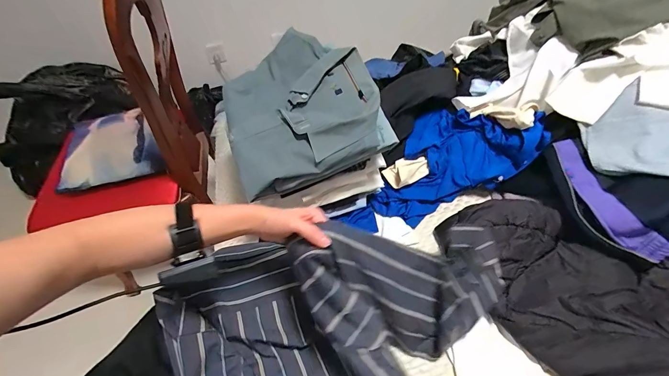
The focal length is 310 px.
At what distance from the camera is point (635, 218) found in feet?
1.60

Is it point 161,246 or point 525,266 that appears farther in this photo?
point 525,266

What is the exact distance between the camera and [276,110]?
57.3 centimetres

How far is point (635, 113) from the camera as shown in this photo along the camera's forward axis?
21.39 inches

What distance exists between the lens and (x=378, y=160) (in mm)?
613

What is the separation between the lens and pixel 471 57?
2.853 ft

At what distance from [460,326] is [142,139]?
35.68 inches

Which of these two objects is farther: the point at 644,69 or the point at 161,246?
the point at 644,69

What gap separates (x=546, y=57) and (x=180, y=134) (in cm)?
93.6

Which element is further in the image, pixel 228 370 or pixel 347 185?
pixel 347 185

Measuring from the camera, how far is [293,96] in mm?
579

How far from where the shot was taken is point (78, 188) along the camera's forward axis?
853mm

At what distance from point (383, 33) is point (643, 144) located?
1.10 m

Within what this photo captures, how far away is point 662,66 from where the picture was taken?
0.55m

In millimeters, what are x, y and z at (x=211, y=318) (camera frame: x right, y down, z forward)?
(-200, 213, 510)

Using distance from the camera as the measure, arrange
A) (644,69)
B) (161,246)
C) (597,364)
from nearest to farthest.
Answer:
(161,246) → (597,364) → (644,69)

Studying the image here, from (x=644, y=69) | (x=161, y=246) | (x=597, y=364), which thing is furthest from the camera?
(x=644, y=69)

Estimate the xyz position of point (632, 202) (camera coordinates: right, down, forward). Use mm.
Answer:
(475, 22, 500)

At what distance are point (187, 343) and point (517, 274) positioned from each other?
0.55 meters

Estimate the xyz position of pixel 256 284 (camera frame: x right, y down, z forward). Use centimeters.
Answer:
(-13.9, 17.2, 55.9)

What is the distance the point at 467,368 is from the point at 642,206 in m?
0.37

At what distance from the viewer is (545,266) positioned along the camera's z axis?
0.54m

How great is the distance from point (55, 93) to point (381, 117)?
4.276ft
